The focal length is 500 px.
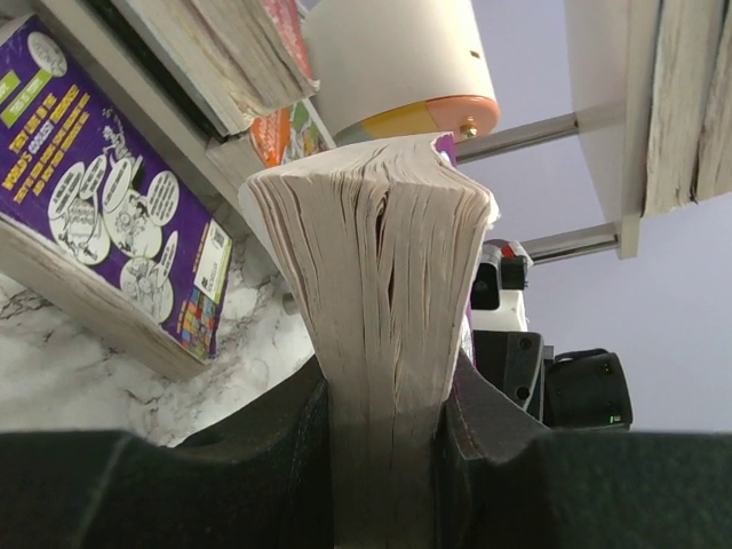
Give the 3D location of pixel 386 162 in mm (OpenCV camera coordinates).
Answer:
(5, -23, 105)

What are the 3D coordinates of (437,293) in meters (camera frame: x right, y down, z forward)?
(0.013, 0.003, 0.091)

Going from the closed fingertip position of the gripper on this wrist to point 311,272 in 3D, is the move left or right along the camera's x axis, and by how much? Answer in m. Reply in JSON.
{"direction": "left", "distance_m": 0.017}

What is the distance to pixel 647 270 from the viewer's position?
76.9 centimetres

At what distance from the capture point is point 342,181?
8.8cm

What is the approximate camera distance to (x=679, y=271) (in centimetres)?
75.2

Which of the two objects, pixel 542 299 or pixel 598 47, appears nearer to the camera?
pixel 598 47

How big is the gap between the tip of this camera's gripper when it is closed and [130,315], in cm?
20.9

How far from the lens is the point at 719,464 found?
3.0 centimetres

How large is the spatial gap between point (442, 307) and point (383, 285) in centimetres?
1.2

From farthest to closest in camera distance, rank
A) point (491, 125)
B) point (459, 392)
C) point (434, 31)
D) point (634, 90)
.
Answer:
point (491, 125) > point (434, 31) > point (634, 90) > point (459, 392)

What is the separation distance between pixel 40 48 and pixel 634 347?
0.833m

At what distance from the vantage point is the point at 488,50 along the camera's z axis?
2.789 ft

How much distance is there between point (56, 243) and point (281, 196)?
0.744ft

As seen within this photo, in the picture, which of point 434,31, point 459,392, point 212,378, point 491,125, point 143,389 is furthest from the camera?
point 491,125

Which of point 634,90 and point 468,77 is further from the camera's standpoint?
point 468,77

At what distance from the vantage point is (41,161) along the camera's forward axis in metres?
0.274

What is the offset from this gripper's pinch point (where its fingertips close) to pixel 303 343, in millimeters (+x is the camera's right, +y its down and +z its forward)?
(-74, 55, 402)

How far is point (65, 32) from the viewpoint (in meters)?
0.311

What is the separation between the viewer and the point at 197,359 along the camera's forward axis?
0.341 m

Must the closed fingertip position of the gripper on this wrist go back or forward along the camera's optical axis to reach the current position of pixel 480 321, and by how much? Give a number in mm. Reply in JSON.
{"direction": "forward", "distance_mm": 191}

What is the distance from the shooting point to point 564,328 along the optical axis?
819 mm

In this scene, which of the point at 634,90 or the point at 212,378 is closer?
the point at 634,90

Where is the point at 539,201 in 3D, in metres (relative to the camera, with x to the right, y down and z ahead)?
(0.299, -0.125, 0.830)

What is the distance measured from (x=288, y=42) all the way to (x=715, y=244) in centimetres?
75.6

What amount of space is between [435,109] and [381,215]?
0.538 metres

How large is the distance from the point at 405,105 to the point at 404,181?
0.522 meters
